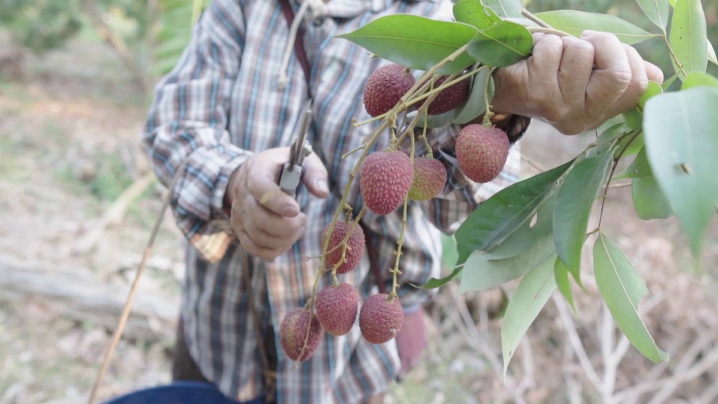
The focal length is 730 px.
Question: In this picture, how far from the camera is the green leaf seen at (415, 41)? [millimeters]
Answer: Approximately 439 mm

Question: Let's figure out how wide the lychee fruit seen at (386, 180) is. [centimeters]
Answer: Approximately 3.7 cm

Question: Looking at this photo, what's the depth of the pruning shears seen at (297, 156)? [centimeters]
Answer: Approximately 52.3 cm

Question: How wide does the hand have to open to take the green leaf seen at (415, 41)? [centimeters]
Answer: Approximately 3.1 cm

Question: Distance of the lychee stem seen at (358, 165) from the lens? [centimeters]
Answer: Approximately 42.3 cm

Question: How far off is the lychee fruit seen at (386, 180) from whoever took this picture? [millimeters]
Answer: Approximately 421 mm

